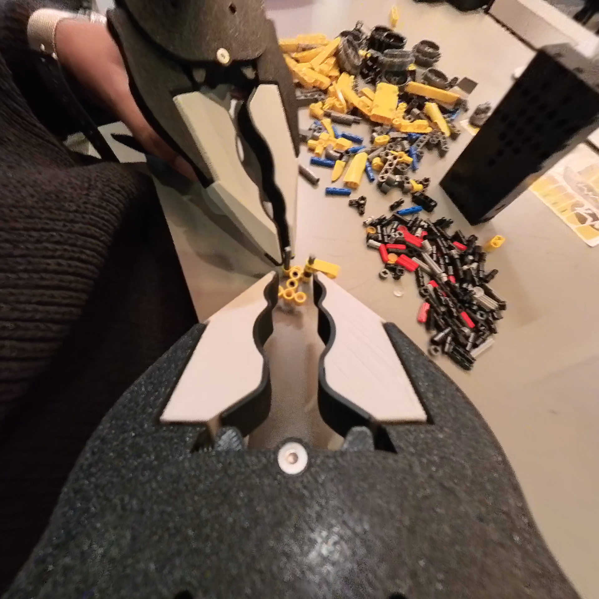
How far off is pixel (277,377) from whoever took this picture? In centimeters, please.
It's roughly 16.4 centimeters from the lens.
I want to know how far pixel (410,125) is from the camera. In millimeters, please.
I'd say 267 millimeters.
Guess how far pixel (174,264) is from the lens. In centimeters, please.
It's roughly 19.2 centimeters from the lens.
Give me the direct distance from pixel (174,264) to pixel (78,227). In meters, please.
They're about 0.082 meters apart.
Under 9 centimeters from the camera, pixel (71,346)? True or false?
False.
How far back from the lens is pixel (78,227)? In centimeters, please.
It's 11.0 centimeters away.
